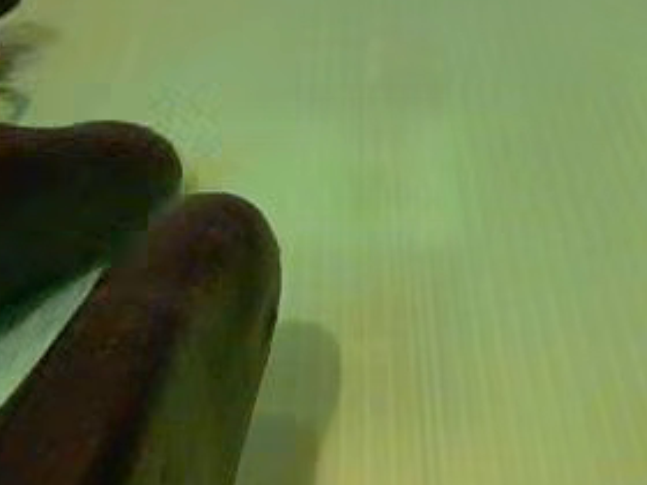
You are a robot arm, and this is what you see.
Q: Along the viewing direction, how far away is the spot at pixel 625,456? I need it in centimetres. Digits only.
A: 10.6
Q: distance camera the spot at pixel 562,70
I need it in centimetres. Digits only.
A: 17.0
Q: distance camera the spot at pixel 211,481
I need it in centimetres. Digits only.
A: 8.2
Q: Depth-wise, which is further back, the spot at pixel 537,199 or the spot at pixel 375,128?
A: spot at pixel 375,128
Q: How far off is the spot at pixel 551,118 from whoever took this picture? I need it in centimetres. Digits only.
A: 15.9
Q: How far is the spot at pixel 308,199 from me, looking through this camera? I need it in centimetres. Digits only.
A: 15.2
